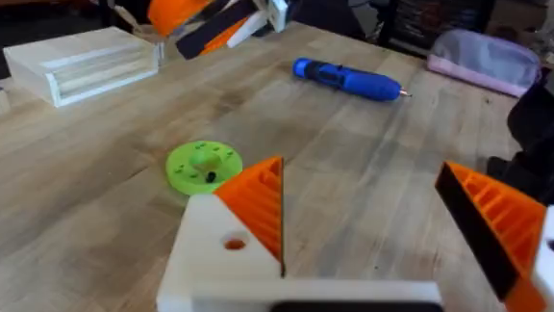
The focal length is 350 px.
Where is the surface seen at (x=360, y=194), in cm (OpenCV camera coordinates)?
(10.7, 4.9, 45.0)

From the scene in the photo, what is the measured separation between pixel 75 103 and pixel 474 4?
1.856 metres

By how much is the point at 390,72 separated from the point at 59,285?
0.745 metres

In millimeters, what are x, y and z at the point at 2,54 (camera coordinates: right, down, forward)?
(-1878, -694, 2402)

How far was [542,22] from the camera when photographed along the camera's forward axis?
5.612ft

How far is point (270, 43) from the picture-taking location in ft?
2.803

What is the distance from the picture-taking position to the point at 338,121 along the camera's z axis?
59.2cm

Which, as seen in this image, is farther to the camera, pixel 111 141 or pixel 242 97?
pixel 242 97

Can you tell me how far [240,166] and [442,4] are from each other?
1793 mm

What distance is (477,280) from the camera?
1.196 ft

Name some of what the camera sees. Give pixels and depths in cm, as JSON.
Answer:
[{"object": "pale wooden block", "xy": [83, 61], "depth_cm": 54.5}, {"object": "orange wedge", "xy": [260, 200], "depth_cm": 13.3}, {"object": "holder", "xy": [190, 175], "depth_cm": 40.4}]

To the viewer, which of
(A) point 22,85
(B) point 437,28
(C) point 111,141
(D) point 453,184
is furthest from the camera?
(B) point 437,28

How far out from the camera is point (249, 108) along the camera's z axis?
0.586 m

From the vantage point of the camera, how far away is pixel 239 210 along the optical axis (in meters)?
0.126

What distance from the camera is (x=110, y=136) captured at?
474 mm

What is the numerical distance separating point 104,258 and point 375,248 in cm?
27.3

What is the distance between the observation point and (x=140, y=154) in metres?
0.453

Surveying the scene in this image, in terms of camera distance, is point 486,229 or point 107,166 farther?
point 107,166
